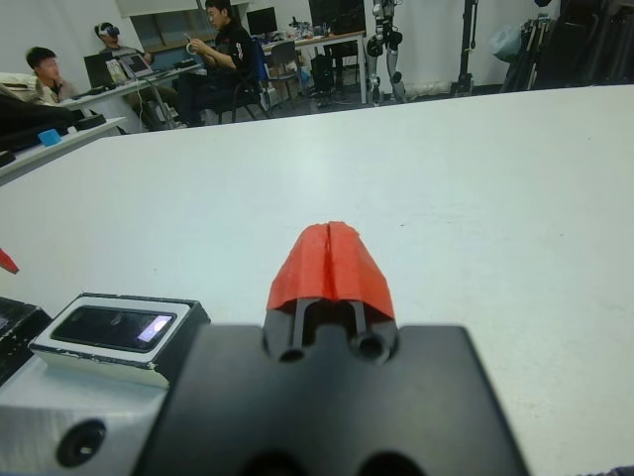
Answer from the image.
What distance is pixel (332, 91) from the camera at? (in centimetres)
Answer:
318.4
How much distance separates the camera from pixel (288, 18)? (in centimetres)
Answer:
312.7
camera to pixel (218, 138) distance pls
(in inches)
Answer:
24.5
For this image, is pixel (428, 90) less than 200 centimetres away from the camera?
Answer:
no
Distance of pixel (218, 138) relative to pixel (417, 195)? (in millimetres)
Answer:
489
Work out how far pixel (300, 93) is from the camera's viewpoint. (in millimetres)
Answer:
3254
